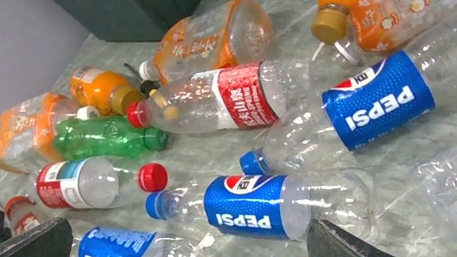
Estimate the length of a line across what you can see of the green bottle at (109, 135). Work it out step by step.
Physical size ≈ 4.8 cm
Endpoints: (109, 117), (111, 155)
Size in pixels = √((111 - 109)² + (155 - 117)²) = 38 px
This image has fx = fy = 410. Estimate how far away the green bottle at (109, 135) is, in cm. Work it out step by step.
Depth = focal length · physical size / size in pixels = 410 · 4.8 / 38 = 51.8 cm
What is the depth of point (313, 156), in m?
0.370
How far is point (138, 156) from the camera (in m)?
0.524
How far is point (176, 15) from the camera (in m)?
0.597
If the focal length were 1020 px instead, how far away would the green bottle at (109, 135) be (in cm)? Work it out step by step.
Depth = focal length · physical size / size in pixels = 1020 · 4.8 / 38 = 128.8 cm
